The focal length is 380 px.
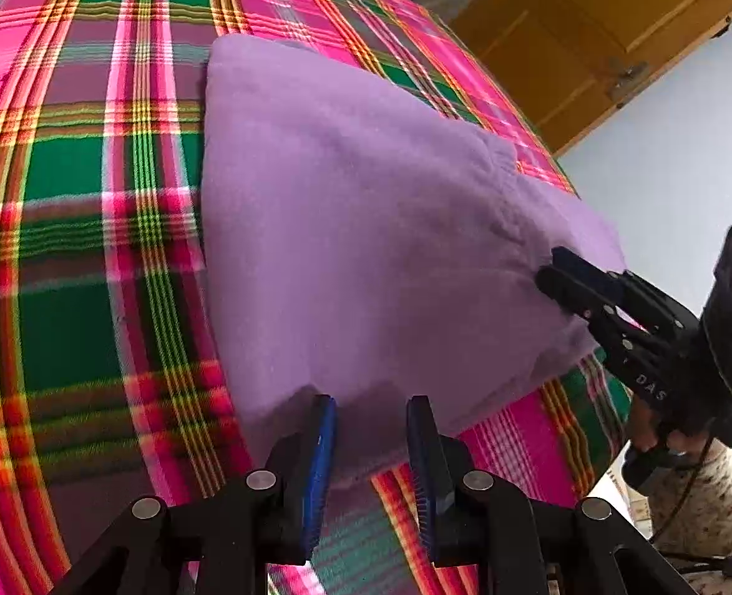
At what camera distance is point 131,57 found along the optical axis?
0.17 meters

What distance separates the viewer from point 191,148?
163 mm

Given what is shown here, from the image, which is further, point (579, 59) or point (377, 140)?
point (579, 59)

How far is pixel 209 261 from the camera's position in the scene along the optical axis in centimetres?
13.8

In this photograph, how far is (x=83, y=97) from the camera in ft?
0.46

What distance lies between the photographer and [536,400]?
0.697 feet

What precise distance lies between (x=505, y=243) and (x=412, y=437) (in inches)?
6.30

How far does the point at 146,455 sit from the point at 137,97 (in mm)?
174

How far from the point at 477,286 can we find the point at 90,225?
185 mm

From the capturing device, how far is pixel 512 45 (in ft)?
4.28

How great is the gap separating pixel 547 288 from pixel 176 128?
0.765 ft

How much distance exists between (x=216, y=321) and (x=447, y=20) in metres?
2.14

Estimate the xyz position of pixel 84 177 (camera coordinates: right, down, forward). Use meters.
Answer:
(-0.121, -0.052, 0.127)

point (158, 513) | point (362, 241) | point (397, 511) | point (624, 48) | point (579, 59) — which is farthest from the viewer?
point (579, 59)

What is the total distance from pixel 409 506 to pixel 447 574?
1.53 inches

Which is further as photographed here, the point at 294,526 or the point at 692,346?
the point at 692,346

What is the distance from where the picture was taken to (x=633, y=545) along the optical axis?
0.05 m

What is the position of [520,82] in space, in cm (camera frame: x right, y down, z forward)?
(61.0, -86.8, 128.3)

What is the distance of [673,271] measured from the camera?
1.01 metres

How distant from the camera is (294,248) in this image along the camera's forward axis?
150 mm

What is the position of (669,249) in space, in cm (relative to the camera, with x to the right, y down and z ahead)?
(104.2, -17.3, 101.7)

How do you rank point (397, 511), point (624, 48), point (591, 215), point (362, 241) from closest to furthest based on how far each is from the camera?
point (397, 511) < point (362, 241) < point (591, 215) < point (624, 48)

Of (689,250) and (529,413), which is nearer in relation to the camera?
(529,413)
